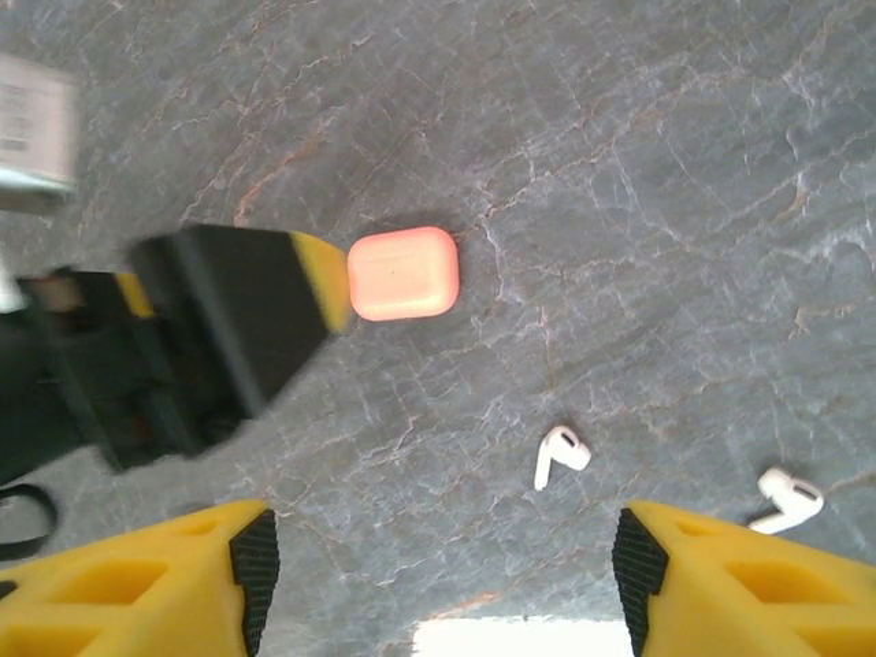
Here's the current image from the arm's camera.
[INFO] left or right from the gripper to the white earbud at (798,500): right
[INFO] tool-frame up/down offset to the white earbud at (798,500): down 0.084 metres
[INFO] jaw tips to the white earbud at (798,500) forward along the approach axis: 0.092 metres
